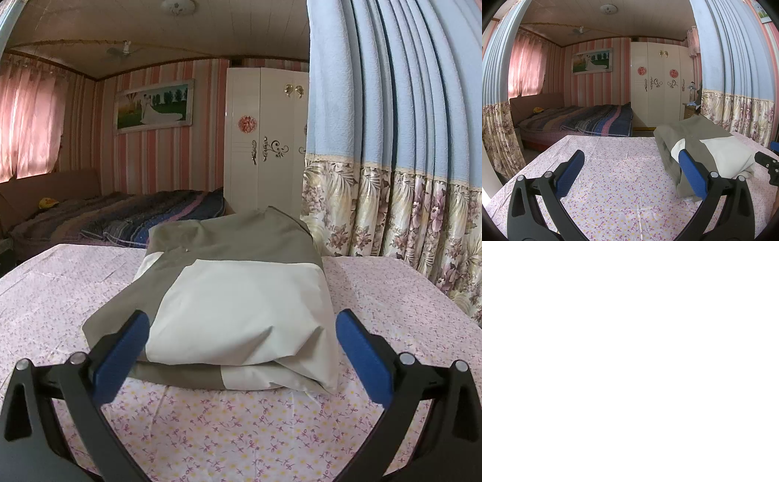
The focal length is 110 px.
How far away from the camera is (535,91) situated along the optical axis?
6.628 feet

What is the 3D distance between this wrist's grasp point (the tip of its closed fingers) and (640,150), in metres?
0.300

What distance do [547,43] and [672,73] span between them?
138.57 inches

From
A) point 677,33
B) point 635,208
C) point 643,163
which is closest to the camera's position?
point 635,208

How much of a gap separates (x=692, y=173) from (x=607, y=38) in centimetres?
371.2

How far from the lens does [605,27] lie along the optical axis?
2.119m

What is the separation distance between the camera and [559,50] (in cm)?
271.3

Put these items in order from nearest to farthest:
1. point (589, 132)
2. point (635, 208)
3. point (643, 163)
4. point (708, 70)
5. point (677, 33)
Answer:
point (635, 208) → point (643, 163) → point (708, 70) → point (589, 132) → point (677, 33)

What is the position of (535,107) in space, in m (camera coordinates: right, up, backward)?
(-2.232, 0.273, -2.006)

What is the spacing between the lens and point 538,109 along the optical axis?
6.417 ft

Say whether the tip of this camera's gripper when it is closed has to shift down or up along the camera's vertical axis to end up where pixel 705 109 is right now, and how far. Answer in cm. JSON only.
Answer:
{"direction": "up", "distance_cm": 9.2}

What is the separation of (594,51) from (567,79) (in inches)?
47.73

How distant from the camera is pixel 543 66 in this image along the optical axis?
2.097 m

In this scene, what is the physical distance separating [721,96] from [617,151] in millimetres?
597

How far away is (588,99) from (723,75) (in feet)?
10.945

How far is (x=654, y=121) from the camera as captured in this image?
8.997 feet

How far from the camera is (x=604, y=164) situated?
1.063ft

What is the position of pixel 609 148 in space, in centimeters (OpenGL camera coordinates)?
(-8.0, -11.6, -42.7)

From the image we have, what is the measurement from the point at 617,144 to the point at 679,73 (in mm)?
2668

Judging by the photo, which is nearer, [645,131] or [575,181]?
[575,181]

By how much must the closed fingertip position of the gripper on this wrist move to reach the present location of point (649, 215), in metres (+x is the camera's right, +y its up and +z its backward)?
(0.036, -0.147, -0.024)

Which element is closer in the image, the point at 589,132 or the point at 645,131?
the point at 589,132

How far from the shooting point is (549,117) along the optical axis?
1.732 meters

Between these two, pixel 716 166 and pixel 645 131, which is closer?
pixel 716 166

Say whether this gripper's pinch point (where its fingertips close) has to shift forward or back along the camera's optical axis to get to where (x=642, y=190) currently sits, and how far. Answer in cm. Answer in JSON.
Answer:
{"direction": "forward", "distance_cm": 9.5}

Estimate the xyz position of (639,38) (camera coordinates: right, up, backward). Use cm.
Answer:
(22.5, 212.8, -252.3)

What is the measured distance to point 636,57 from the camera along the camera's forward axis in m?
2.427
